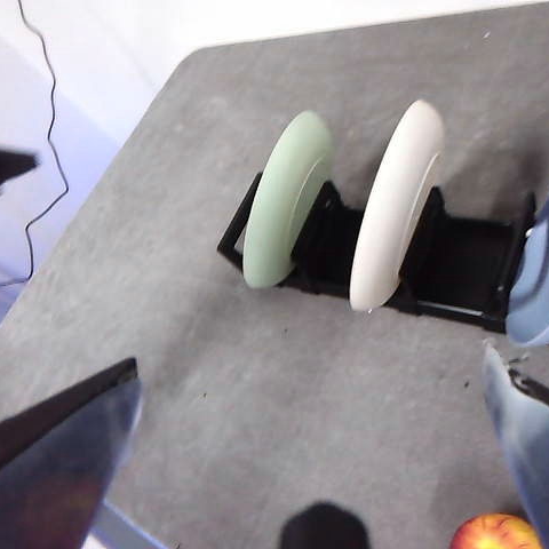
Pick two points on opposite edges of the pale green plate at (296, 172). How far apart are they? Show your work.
Actual size ≈ 18.4 cm
Opposite edges: (251, 286), (319, 117)
Size in pixels = √((319 - 251)² + (286 - 117)²) = 182 px
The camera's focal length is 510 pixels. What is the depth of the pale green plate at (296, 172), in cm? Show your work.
Distance = focal length × actual size / size in pixels = 510 × 18.4 / 182 = 51.6 cm
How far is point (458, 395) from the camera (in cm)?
47.2
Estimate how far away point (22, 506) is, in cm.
8.5
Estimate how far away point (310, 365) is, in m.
0.56
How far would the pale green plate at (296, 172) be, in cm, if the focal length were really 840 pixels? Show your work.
Distance = focal length × actual size / size in pixels = 840 × 18.4 / 182 = 84.9 cm
